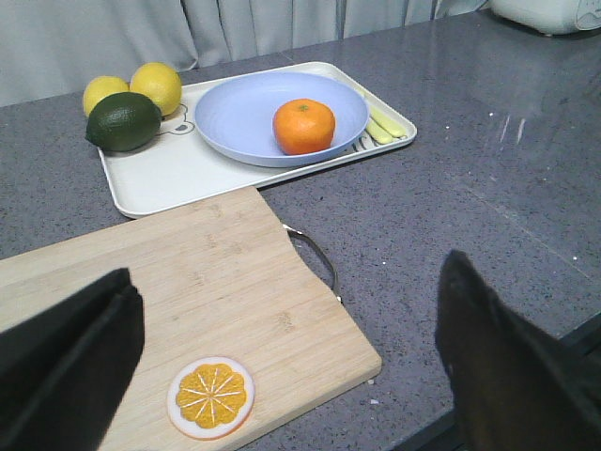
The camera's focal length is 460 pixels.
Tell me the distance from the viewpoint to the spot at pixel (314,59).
Around 80.5 cm.
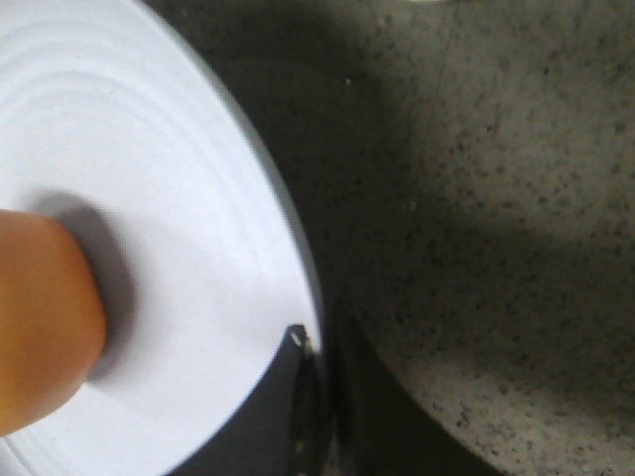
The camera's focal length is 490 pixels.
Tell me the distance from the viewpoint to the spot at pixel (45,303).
Around 14.9 cm.
